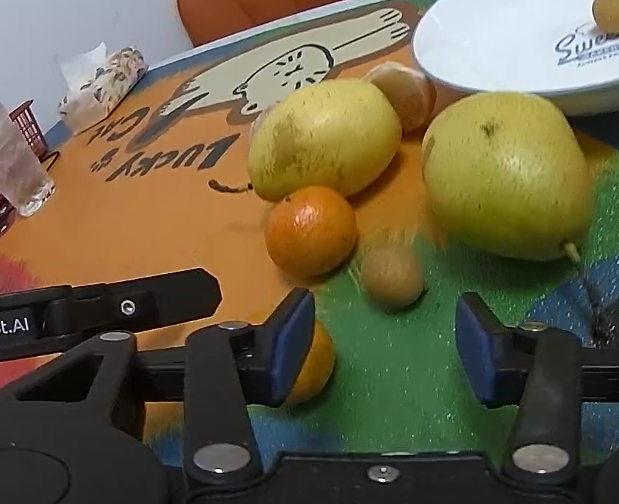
The white plate near (484, 41) sits 12.1 inches from the camera.
From the camera's viewpoint, the farther of pixel (51, 143) and the brown longan near (393, 274) is pixel (51, 143).
A straight line from the brown longan near (393, 274) to pixel (281, 489) would be 6.2 inches long.
Subtracting the depth of pixel (281, 489) from that of pixel (273, 424) gives 6.2 inches.
The Euclidean distance from the white plate near (484, 41) to pixel (593, 282) measures 7.7 inches.
Compared with pixel (602, 362), pixel (593, 282) is farther from the lens by 3.5 inches.
